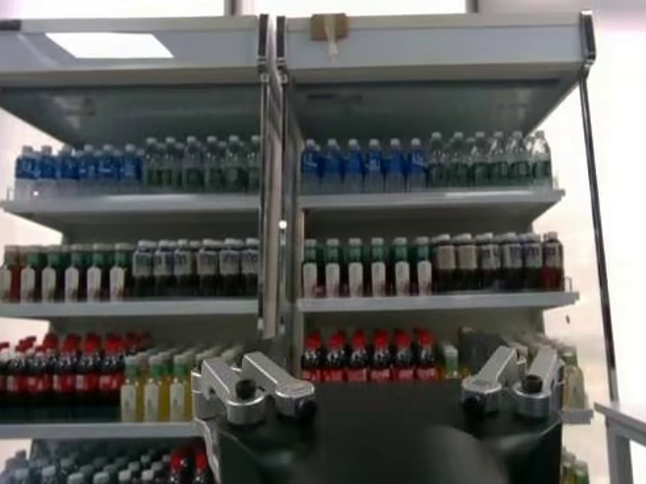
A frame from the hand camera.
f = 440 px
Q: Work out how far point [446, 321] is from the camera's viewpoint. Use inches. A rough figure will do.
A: The depth is 64 inches.
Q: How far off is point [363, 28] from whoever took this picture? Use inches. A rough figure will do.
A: I'd say 53 inches.
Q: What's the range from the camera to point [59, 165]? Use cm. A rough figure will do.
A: It's roughly 157 centimetres from the lens.
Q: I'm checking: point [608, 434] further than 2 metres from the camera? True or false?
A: false
